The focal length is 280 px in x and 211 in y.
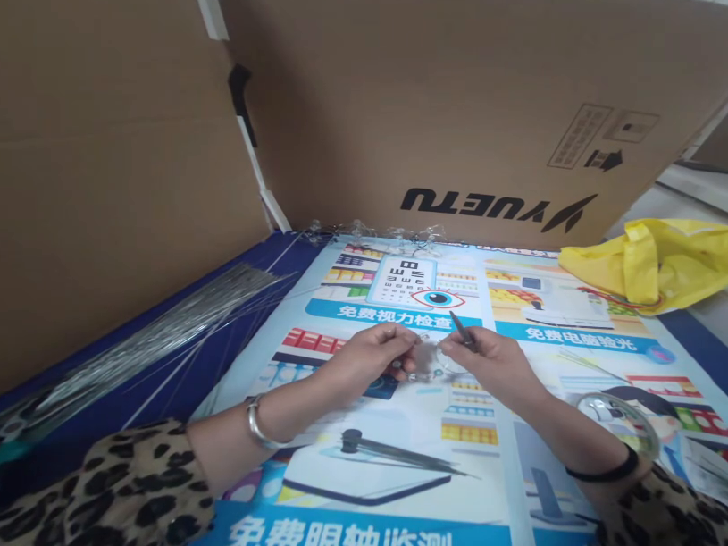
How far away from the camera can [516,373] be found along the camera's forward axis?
231 millimetres

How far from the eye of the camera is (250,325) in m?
0.390

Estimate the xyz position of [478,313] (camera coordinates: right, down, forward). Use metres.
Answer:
(0.173, 0.081, 0.400)

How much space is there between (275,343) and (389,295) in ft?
0.572

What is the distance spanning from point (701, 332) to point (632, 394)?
256mm

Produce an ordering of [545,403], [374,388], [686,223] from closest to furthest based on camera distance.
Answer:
[545,403] < [374,388] < [686,223]

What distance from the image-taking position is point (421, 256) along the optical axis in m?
0.529

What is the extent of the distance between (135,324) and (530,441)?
467 mm

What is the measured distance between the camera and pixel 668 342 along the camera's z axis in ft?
1.123

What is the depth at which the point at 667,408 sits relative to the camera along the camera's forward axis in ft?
0.849

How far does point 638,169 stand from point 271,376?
2.204 ft

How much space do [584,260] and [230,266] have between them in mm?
623

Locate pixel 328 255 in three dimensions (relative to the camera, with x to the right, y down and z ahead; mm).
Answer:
(-59, -41, 532)

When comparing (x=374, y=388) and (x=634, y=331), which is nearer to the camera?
(x=374, y=388)

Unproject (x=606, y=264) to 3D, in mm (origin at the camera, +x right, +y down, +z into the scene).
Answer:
(433, -20, 433)

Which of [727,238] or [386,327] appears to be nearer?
[386,327]

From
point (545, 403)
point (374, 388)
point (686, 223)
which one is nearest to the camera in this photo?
point (545, 403)

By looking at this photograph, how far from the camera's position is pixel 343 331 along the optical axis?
1.232 ft

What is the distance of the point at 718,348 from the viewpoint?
0.331 metres

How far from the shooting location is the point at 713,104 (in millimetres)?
319

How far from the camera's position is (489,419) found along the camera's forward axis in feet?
0.876

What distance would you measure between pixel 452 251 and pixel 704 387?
1.482 feet
